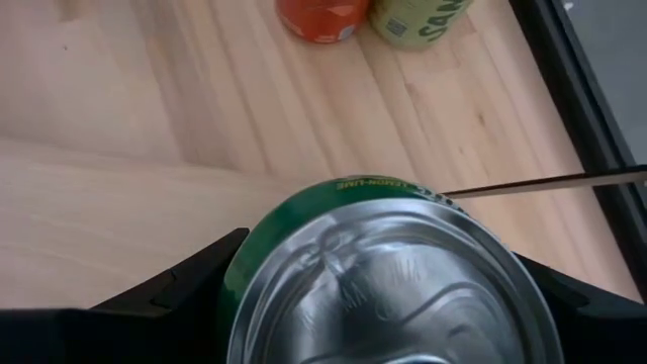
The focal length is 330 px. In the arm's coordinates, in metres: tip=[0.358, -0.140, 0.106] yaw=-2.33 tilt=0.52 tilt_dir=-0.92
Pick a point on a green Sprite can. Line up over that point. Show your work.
Green Sprite can: pixel (371, 279)
Spot straight below the gripper: (353, 240)
Gap right in the image ≈ -0.005 m (as if seen from straight overhead; perspective puts the point's pixel right of the landing spot)
Gap up in the image ≈ -0.006 m
Image right, in the arm's axes = (cos(yaw), sin(yaw)) = (cos(-2.33), sin(-2.33)) = (-0.688, -0.725)
Image up, in the arm's axes = (-sin(yaw), cos(yaw)) = (0.725, -0.688)
Move = gap right · image right + gap up · image up = -0.005 · (-0.688, -0.725) + (-0.006) · (0.725, -0.688) = (-0.001, 0.008) m
Goal = tip + move = (0.358, -0.140) + (-0.001, 0.008) = (0.357, -0.132) m
Distance to move = √((-0.001)² + 0.008²) = 0.008 m
Lined up to begin with (within 0.02 m)? 0.008 < 0.02, so yes
